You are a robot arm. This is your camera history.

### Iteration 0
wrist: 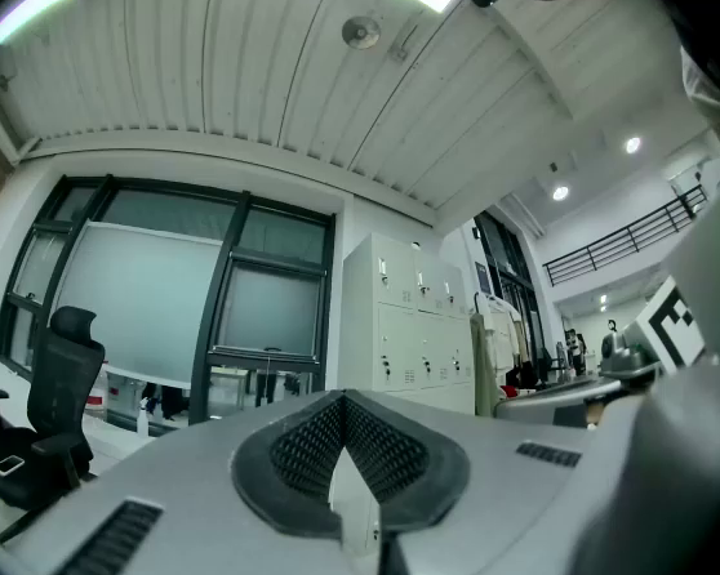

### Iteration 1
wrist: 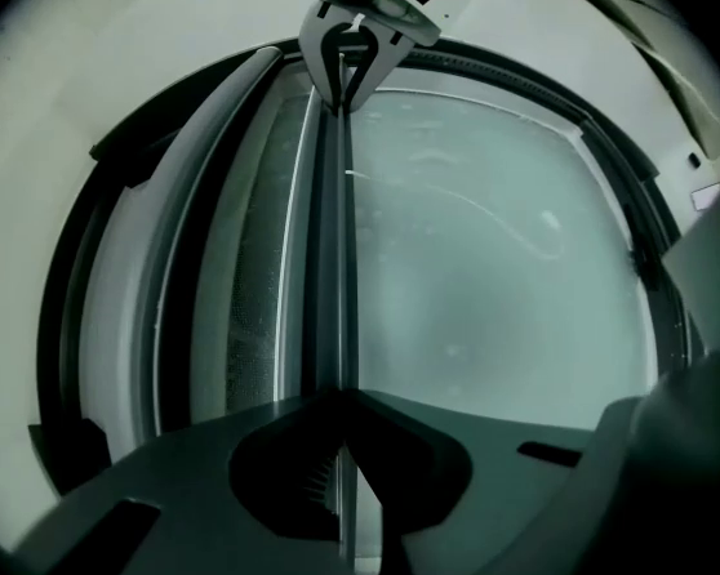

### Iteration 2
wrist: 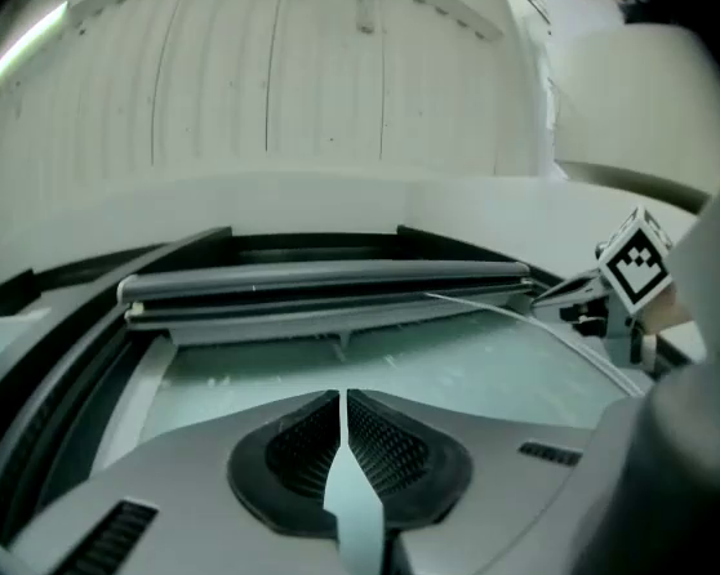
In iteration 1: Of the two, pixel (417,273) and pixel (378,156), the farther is pixel (378,156).
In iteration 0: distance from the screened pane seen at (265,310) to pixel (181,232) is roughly 1.09 m
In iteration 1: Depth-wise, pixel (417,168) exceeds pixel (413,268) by 0.04 m.
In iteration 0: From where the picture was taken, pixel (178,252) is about 1.21 m away.
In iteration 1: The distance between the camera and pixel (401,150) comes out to 0.23 m.
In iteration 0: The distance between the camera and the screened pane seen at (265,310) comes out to 1.45 m.
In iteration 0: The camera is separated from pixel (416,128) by 1.42 m.
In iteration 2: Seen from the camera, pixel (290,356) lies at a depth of 0.24 m.
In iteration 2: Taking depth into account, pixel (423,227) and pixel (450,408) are 0.89 m apart.
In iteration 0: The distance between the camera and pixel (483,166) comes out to 1.70 m.
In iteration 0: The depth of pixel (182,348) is 1.03 m.
